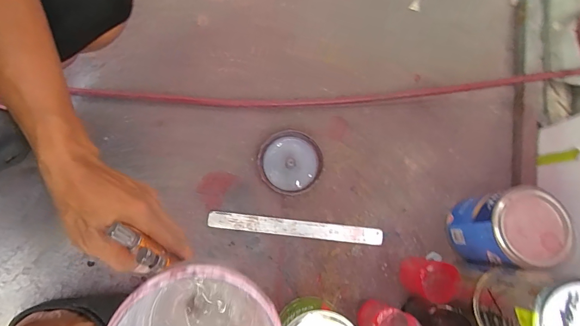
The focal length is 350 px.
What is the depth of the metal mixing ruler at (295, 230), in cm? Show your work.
Edge pixels: (207, 217), (383, 238)
Real size: about 29.0 cm
Size in pixels = sqrt((383 - 207)^2 + (238 - 217)^2) = 177 px
Distance from the camera = focal length * real size / size in pixels = 350 * 29.0 / 177 = 57.3 cm
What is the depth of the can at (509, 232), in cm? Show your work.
Edge pixels: (446, 226), (572, 226)
Real size: about 18.5 cm
Size in pixels = 572 - 446 = 126 px
Distance from the camera = focal length * real size / size in pixels = 350 * 18.5 / 126 = 51.4 cm
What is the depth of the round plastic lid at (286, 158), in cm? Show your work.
Edge pixels: (257, 162), (323, 162)
Real size: about 11.0 cm
Size in pixels = 323 - 257 = 66 px
Distance from the camera = focal length * real size / size in pixels = 350 * 11.0 / 66 = 58.3 cm
